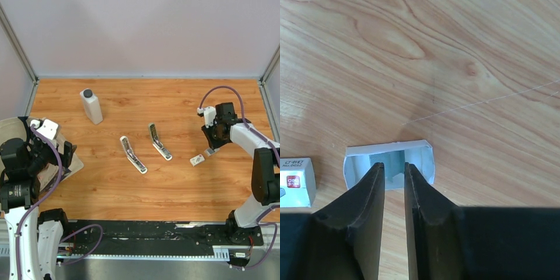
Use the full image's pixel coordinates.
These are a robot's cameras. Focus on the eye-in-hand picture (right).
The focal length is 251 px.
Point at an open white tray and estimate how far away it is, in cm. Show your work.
Position in the image: (423, 157)
Opposite edges: (386, 143), (391, 190)
Size in pixels = √((391 − 386)² + (190 − 143)²) = 47 px
Physical size ≈ 3.4 cm
Distance = focal length × physical size / size in pixels = 251 × 3.4 / 47 = 18.2 cm
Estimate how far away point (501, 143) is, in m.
0.180
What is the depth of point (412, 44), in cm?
14.8
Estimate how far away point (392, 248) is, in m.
0.215
